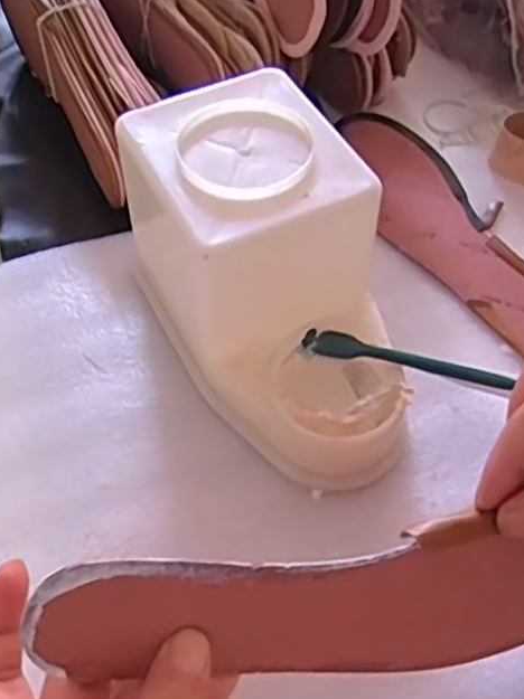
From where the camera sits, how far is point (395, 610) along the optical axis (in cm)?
28.2

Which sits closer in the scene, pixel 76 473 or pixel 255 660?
pixel 255 660

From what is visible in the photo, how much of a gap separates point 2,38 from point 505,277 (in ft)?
1.514

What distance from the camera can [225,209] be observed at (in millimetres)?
339

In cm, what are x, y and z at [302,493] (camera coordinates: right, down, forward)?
(2.1, 7.5, 37.3)

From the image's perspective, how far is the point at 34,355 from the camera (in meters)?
0.426

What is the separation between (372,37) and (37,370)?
30.6 cm

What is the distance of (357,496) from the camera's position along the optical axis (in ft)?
1.221

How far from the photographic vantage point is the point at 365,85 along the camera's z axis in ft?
1.755

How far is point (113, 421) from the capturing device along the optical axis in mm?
399

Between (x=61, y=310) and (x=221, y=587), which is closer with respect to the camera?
(x=221, y=587)

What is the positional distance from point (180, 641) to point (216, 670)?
2.3cm

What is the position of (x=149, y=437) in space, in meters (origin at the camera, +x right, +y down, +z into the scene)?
(-0.061, 0.048, 0.392)

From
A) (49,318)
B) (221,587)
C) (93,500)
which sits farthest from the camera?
(49,318)

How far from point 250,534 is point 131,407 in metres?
0.101

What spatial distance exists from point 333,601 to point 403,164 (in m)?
0.339

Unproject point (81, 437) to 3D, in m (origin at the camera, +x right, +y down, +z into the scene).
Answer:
(-0.099, 0.049, 0.394)

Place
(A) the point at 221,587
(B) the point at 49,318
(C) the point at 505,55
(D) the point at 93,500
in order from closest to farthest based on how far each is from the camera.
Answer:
(A) the point at 221,587, (D) the point at 93,500, (B) the point at 49,318, (C) the point at 505,55

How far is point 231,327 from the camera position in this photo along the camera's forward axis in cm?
35.3

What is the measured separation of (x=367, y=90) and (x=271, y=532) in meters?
0.342

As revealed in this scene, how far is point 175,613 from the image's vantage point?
248 millimetres

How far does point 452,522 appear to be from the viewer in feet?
0.915
